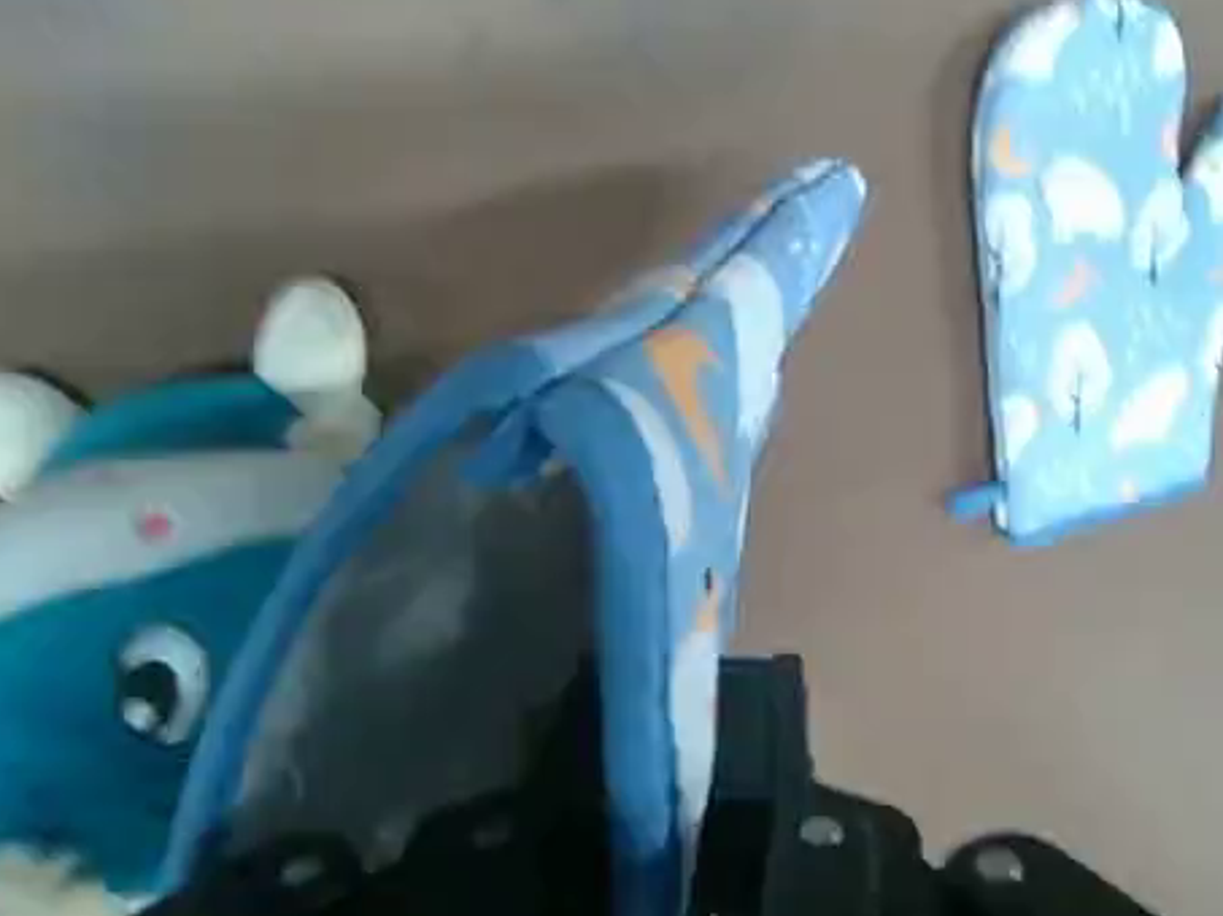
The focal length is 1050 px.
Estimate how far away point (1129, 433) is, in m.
0.527
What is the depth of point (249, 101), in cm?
35.4
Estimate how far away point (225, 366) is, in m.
0.380
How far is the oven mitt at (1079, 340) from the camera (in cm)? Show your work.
Real span ≈ 25.8 cm
Edge pixels: (1034, 543), (1155, 7)
Span in pixels = sqrt((1155 - 1034)^2 + (543 - 7)^2) = 549 px
Distance from the camera = focal length * real span / span in pixels = 1050 * 25.8 / 549 = 49.3 cm
